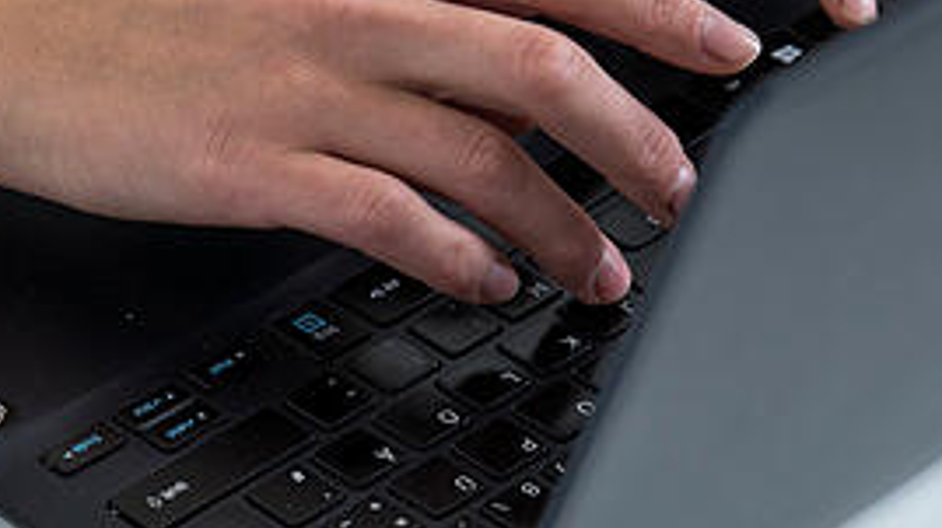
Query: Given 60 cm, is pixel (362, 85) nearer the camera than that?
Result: No
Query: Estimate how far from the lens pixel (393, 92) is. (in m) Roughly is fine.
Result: The depth is 0.88 m.
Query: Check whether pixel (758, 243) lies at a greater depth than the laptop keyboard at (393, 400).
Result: No
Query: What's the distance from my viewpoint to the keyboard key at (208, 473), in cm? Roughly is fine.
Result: Roughly 81 cm.
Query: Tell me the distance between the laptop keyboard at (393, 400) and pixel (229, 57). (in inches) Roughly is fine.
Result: 4 in or so.
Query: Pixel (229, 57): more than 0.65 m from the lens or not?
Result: Yes
